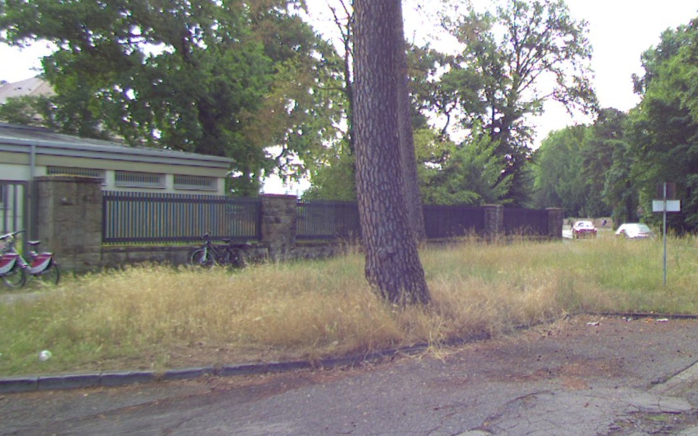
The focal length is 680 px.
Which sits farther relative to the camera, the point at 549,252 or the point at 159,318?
the point at 549,252

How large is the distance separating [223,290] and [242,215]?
10.1m

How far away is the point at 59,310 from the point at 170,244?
9.75m

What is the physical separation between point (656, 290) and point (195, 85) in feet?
77.9

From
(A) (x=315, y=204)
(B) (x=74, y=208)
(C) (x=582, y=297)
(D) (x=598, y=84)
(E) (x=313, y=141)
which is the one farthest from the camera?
(D) (x=598, y=84)

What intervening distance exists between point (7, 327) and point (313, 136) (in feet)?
54.5

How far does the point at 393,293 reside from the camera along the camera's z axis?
30.3 feet

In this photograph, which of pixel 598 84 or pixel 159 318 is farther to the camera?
pixel 598 84

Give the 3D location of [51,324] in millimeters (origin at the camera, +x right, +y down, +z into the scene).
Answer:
(-3291, 1157, 8337)

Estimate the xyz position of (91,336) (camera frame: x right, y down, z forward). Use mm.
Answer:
(-2747, 1244, 7969)

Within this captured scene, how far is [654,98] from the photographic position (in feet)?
155

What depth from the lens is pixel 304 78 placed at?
87.8 feet

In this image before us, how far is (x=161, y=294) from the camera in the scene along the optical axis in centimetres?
936

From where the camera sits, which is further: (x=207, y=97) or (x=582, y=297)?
(x=207, y=97)

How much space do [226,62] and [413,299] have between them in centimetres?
2666

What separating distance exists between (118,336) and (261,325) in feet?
5.09

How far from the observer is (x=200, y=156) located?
2968 cm

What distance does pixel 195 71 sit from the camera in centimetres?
3017

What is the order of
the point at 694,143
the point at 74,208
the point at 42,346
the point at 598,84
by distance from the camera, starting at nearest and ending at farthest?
the point at 42,346 < the point at 74,208 < the point at 694,143 < the point at 598,84

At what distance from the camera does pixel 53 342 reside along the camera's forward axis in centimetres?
781

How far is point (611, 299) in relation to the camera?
10.9 metres

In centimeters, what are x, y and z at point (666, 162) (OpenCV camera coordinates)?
(2387, -403, 4845)

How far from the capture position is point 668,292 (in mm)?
11380
